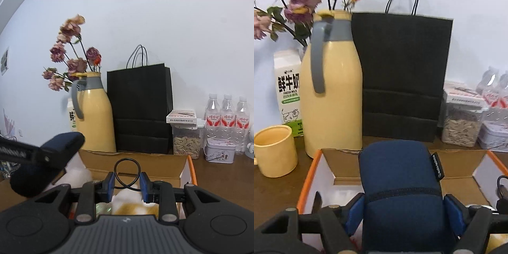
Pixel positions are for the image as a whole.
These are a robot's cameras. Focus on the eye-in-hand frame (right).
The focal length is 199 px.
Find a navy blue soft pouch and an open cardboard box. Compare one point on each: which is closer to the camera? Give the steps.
Navy blue soft pouch: at (399, 183), depth ≈ 13.9 cm
Open cardboard box: at (491, 162), depth ≈ 36.1 cm
Compare the depths: 13.9 < 36.1
Closer: navy blue soft pouch
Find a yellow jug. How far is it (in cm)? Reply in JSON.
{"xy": [333, 88], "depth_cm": 33.4}
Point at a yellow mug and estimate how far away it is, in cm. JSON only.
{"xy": [271, 154], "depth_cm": 31.6}
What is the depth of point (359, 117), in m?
0.419
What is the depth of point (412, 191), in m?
0.135
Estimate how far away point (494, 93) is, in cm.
54.2
